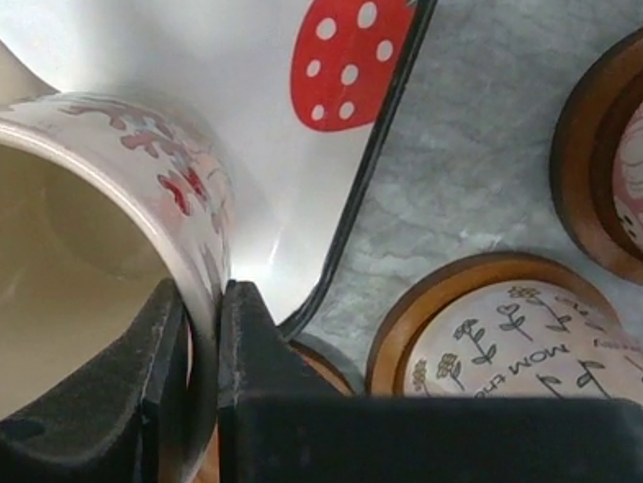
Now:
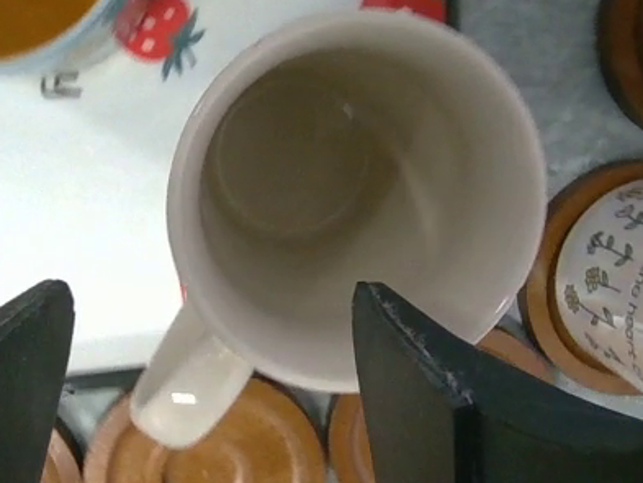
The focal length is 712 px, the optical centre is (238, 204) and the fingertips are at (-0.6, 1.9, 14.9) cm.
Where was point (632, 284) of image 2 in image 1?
[479, 388]
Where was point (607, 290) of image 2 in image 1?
[454, 383]
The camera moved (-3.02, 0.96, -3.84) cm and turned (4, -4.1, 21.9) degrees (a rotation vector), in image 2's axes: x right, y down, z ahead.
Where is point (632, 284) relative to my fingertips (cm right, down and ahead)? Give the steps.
In image 1: (479, 388)
Lens distortion: small
With the camera's turn undone = (479, 388) rotated by (-4, 4.1, -21.9) degrees = (605, 328)
Disparity in y = 328 - 284 = 44 px
Pixels from centre = 328 - 204 = 124 px
Depth = (focal length × move down - pixels from centre × move ahead) / disparity = (712 × 0.96 - 124 × (-3.84)) / 44 = (683.52 - (-476.16)) / 44 = 1159.68 / 44 = 26.4 cm
Right of the camera = (x - centre x) × depth / focal length = (632 - 238) × 26.4 / 712 = 14.6 cm
Down from the camera = (y - centre y) × depth / focal length = (284 - 204) × 26.4 / 712 = 3.0 cm
Offset = (right, down, depth) - fingertips = (14.6, 3.0, 26.4) - (-0.6, 1.9, 14.9) = (15.2, 1.1, 11.5) cm
Between the fingers? no
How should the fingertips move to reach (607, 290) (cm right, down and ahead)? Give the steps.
In image 1: (454, 383)
Lens distortion: small
With the camera's turn undone = (454, 383) rotated by (-4, 4.1, -21.9) degrees = (578, 333)
Disparity in y = 333 - 290 = 43 px
Pixels from centre = 333 - 204 = 129 px
Depth = (focal length × move down - pixels from centre × move ahead) / disparity = (712 × 0.96 - 129 × (-3.84)) / 43 = (683.52 - (-495.36)) / 43 = 1178.88 / 43 = 27.4 cm
Right of the camera = (x - centre x) × depth / focal length = (607 - 238) × 27.4 / 712 = 14.2 cm
Down from the camera = (y - centre y) × depth / focal length = (290 - 204) × 27.4 / 712 = 3.3 cm
Offset = (right, down, depth) - fingertips = (14.2, 3.3, 27.4) - (-0.6, 1.9, 14.9) = (14.8, 1.4, 12.5) cm
Between the fingers? no
